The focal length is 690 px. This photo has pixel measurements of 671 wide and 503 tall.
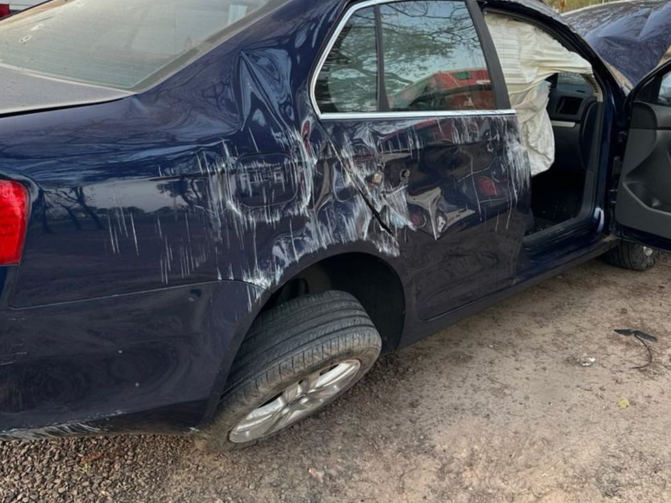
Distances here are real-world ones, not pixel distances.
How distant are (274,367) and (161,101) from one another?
824 millimetres

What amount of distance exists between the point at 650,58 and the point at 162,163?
372cm

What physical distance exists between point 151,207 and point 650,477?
185 centimetres

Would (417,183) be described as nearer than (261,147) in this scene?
No

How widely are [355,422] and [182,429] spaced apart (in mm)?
810

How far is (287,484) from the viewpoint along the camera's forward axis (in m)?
2.28

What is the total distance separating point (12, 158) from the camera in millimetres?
1540

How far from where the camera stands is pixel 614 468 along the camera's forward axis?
2.36 meters

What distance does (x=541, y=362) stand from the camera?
3.02 m

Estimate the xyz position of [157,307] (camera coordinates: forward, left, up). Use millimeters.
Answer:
(1732, 438, -137)

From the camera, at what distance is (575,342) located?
10.5 feet

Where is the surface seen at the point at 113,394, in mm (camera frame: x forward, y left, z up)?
(1767, 553, -356)

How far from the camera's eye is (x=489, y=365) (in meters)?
2.99

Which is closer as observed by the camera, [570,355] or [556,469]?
[556,469]

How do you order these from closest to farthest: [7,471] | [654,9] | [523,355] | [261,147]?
1. [261,147]
2. [7,471]
3. [523,355]
4. [654,9]

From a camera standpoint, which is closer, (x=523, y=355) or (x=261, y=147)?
(x=261, y=147)

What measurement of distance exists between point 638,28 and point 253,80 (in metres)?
3.44

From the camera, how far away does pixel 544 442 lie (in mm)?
2486

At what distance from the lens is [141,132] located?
5.58 ft

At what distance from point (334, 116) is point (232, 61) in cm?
35

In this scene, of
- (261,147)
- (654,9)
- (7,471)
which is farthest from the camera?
(654,9)

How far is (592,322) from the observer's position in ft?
11.2

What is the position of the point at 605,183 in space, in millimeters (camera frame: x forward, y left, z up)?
(3510, -1399, 356)
